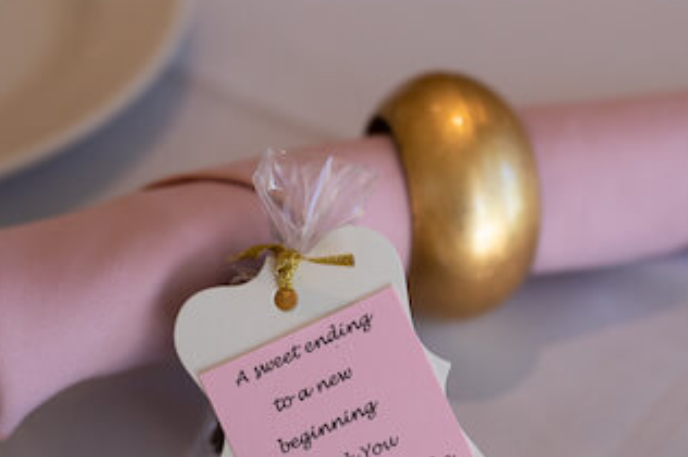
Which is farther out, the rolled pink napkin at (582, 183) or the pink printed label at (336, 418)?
the rolled pink napkin

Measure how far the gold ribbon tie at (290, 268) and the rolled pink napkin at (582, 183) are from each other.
8.7 cm

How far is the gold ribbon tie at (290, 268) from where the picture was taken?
31.9 cm

